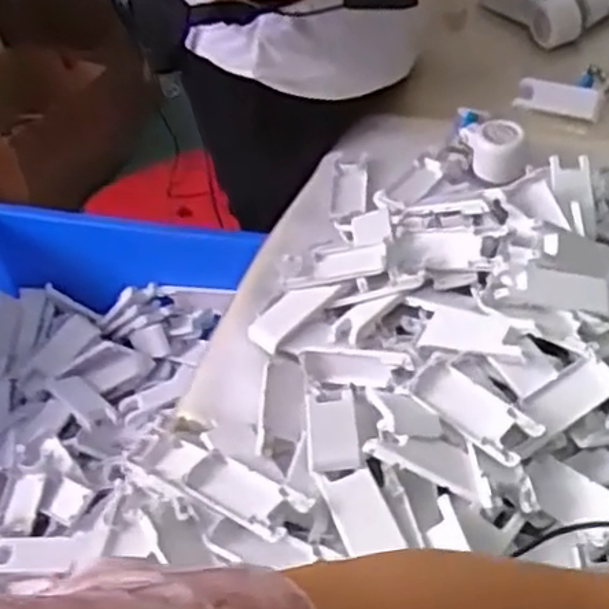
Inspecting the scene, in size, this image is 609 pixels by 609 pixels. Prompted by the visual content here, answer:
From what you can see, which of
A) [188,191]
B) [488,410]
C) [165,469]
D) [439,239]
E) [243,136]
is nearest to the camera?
[488,410]

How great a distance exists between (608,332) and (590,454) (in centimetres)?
10.7

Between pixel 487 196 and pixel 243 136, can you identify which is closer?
pixel 487 196

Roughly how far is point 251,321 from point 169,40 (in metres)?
0.37

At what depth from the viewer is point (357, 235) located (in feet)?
2.63

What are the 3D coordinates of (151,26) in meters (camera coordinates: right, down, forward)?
(-0.165, -0.304, 0.960)

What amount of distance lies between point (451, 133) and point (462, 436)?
0.42m

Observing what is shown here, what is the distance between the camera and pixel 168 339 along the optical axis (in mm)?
999

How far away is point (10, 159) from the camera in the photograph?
192.7 centimetres

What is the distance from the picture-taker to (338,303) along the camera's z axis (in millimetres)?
727

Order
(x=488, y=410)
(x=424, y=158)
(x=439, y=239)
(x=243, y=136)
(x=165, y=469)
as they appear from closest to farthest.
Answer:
(x=488, y=410) < (x=165, y=469) < (x=439, y=239) < (x=424, y=158) < (x=243, y=136)

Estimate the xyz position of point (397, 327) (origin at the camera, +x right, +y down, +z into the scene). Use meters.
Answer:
(0.080, 0.020, 0.715)

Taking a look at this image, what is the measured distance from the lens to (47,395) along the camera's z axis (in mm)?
956

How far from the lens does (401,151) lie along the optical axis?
0.91m

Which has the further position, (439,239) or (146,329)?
(146,329)

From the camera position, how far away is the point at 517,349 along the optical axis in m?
0.63

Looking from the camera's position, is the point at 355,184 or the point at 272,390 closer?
the point at 272,390

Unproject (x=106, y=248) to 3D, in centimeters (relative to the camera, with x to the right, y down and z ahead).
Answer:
(-22.2, -6.2, 98.3)

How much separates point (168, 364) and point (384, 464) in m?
0.46

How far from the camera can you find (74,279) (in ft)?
3.37

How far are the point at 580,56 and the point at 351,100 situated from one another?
338 millimetres

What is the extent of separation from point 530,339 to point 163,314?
500 mm

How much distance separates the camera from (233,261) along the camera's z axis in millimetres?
951
